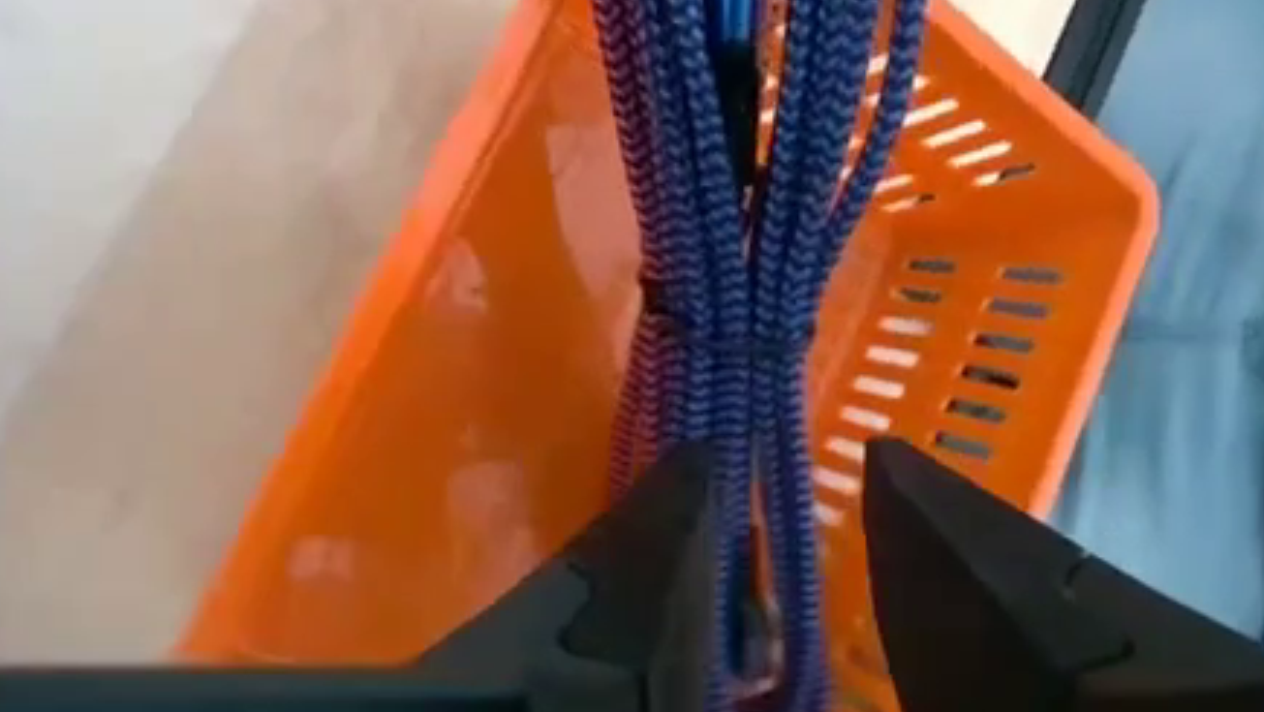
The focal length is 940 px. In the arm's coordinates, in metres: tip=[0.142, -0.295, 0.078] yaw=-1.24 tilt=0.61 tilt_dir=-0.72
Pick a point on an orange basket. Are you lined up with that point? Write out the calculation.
Orange basket: at (472, 373)
Spot straight below the gripper: (529, 398)
Offset right in the image: about -0.011 m
Offset up in the image: about 0.006 m
Image right, in the arm's axes = (cos(yaw), sin(yaw)) = (cos(-1.24), sin(-1.24)) = (0.325, -0.946)
Image up, in the arm's axes = (-sin(yaw), cos(yaw)) = (0.946, 0.325)
Move = offset right * image right + offset up * image up = -0.011 * (0.325, -0.946) + 0.006 * (0.946, 0.325) = (0.002, 0.012) m
Goal = tip + move = (0.142, -0.295) + (0.002, 0.012) = (0.144, -0.283) m
Distance to move = sqrt(0.002^2 + 0.012^2) = 0.012 m
Lined up (within 0.02 m)? 0.012 < 0.02, so yes
